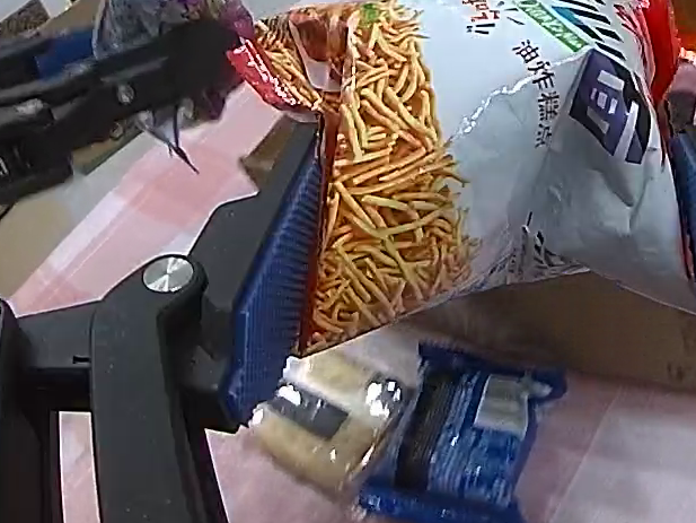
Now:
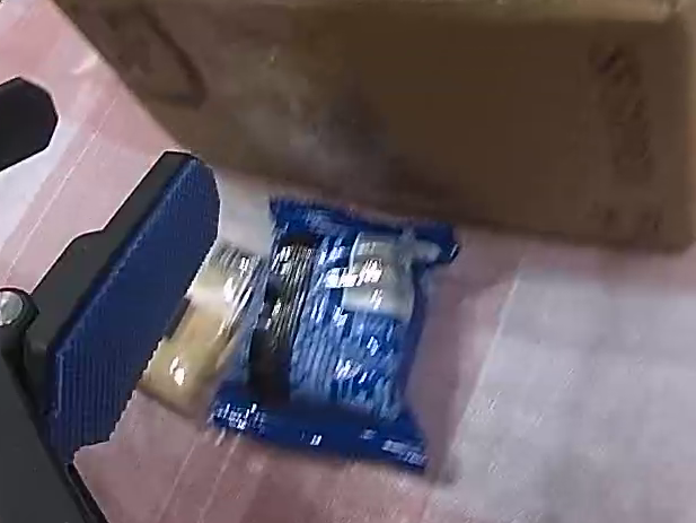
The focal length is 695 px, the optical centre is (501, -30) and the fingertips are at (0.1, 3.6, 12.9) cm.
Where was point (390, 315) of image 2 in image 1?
[510, 433]
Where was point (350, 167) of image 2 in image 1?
[484, 324]
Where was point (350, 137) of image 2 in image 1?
[485, 303]
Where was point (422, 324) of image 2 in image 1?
[532, 443]
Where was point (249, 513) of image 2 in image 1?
out of view
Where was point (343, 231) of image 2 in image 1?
[478, 371]
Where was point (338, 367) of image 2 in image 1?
[467, 468]
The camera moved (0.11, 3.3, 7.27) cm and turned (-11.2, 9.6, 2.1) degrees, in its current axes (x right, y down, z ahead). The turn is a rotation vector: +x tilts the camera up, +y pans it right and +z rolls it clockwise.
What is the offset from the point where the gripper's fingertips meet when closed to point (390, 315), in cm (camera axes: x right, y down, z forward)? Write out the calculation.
Same point in image 1: (510, 433)
Lens distortion: too large to triangulate
Estimated depth: about 18.9 cm
Right of the camera: about -3.3 cm
Down from the camera: about 10.4 cm
Offset = (right, down, depth) - fingertips = (-3.3, 10.4, 18.9) - (0.1, 3.6, 12.9) = (-3.4, 6.8, 6.0) cm
Between the fingers? no
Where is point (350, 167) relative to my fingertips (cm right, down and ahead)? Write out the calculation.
Same point in image 1: (484, 324)
Lens distortion: too large to triangulate
Estimated depth: about 22.1 cm
Right of the camera: about -5.1 cm
Down from the camera: about 6.6 cm
Offset = (right, down, depth) - fingertips = (-5.1, 6.6, 22.1) - (0.1, 3.6, 12.9) = (-5.2, 3.0, 9.2) cm
Between the fingers? no
